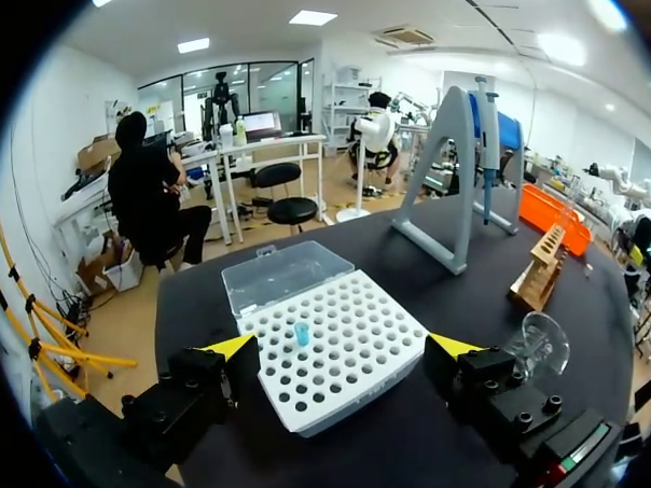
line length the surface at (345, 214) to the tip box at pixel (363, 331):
74.8 in
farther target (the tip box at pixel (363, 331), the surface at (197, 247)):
the surface at (197, 247)
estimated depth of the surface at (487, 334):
8.6 in
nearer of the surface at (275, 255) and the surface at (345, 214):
the surface at (275, 255)
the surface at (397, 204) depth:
92.4 in
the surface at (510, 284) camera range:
11.3 in
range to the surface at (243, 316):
7.1 in
